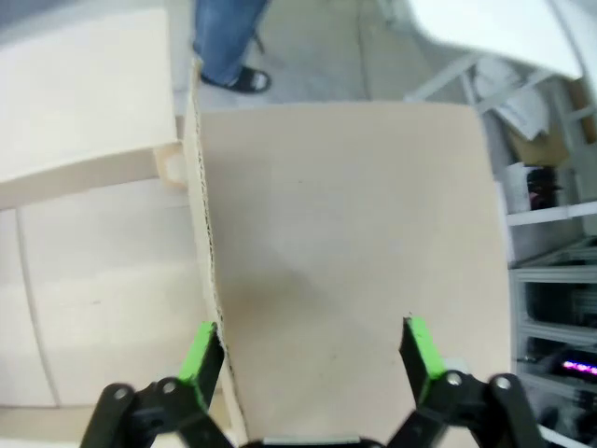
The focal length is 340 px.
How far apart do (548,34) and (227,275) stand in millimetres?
891

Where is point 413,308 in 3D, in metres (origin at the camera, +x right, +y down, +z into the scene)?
(0.143, 0.096, 0.397)

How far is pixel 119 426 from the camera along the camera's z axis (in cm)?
7.9

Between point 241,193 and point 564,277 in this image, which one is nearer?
point 241,193

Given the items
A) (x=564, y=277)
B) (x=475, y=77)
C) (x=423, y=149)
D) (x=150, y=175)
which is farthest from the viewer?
(x=475, y=77)

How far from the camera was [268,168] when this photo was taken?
36.8 centimetres

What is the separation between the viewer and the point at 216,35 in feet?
2.85

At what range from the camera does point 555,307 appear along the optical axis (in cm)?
122.9

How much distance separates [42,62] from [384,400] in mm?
523

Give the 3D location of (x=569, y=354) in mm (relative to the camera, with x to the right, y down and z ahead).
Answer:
(1266, 576, 1138)

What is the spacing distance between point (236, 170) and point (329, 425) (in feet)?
1.05

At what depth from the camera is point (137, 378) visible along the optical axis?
316 mm

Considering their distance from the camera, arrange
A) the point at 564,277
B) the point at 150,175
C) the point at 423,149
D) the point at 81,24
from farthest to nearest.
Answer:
the point at 564,277, the point at 423,149, the point at 150,175, the point at 81,24

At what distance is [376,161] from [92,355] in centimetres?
40.3

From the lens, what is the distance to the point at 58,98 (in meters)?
0.22

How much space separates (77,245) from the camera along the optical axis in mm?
312

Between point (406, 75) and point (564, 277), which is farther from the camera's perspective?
point (406, 75)

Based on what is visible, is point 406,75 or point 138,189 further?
point 406,75

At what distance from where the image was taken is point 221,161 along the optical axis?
0.36 m

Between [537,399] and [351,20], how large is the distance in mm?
2217

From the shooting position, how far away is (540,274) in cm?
120.4

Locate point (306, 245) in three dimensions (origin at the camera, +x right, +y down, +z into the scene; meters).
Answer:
(0.008, 0.015, 0.372)
